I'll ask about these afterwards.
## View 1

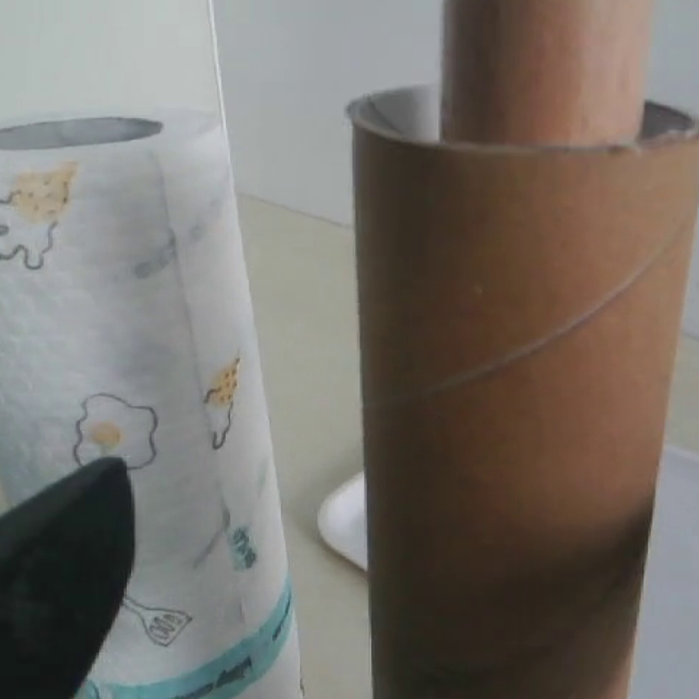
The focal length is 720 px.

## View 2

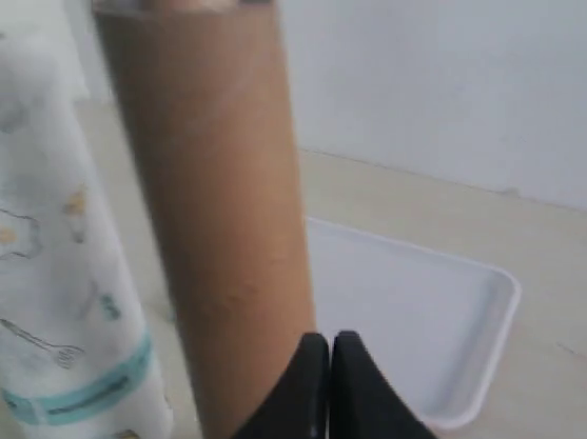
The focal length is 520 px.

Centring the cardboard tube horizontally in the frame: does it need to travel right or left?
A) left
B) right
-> B)
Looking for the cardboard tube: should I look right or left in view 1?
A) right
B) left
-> A)
